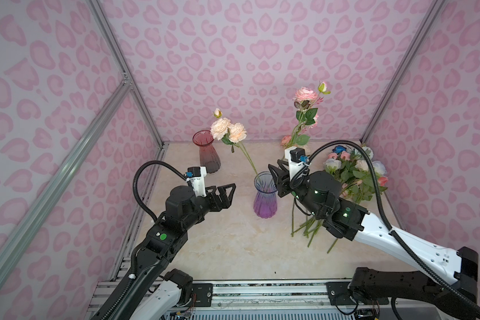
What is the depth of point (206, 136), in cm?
98.7
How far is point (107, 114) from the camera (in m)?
0.782
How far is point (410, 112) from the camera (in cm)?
92.4
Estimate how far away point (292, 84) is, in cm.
99.9
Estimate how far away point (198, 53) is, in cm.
89.9
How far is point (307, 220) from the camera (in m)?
0.919
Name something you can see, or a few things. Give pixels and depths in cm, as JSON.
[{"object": "peach carnation flower stem", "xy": [231, 134], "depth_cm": 70.5}, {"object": "left aluminium frame profile", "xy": [128, 86], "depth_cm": 90.7}]
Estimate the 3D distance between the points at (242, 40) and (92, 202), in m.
0.834
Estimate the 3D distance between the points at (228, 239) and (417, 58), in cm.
106.4
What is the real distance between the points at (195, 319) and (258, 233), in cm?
35.9
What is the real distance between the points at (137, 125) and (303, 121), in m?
0.813
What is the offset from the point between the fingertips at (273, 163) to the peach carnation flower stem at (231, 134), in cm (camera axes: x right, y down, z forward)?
-13.4, -9.5, 3.7
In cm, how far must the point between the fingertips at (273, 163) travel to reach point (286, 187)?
10.7
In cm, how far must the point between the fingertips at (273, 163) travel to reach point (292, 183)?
13.9
